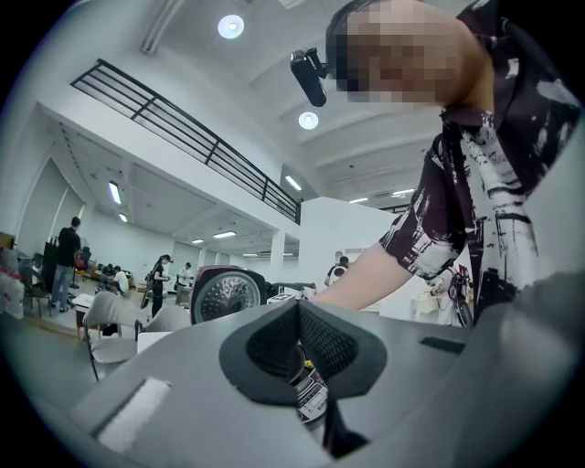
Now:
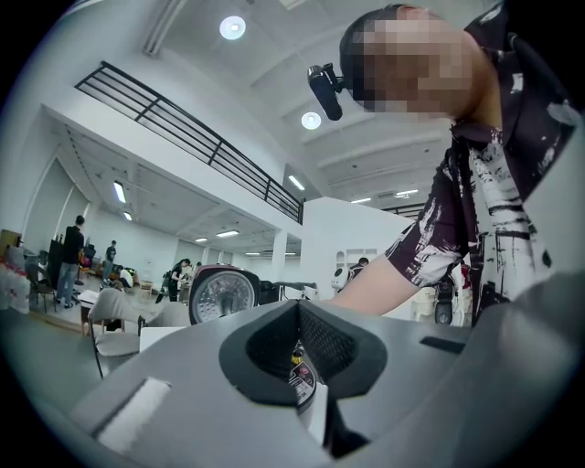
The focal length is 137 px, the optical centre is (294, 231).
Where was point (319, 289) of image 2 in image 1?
[318, 289]
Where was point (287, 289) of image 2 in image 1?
[286, 290]
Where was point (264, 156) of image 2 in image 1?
[261, 156]
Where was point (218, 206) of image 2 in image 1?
[214, 206]
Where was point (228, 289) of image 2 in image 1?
[232, 290]
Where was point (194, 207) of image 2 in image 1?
[190, 208]
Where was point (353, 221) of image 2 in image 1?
[351, 221]
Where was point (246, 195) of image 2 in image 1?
[243, 195]
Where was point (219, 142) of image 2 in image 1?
[216, 141]
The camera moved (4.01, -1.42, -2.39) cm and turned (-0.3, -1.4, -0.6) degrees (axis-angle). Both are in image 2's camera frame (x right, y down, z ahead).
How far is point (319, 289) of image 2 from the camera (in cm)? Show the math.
Same point in image 1: (318, 289)
Lens distortion: small
Without the rotation = (318, 289) rotated by (0.3, 1.4, 0.6) degrees = (321, 289)
Disparity in x = 321 - 319 = 2 px, too small to triangulate
Depth by eye ≈ 335.5 cm
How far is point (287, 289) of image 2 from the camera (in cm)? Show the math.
Same point in image 1: (286, 290)
Lens distortion: small
Without the rotation = (286, 290) rotated by (0.3, 1.4, 0.6) degrees = (289, 289)
Disparity in x = 289 - 287 = 2 px, too small to triangulate
Depth by eye ≈ 247.0 cm
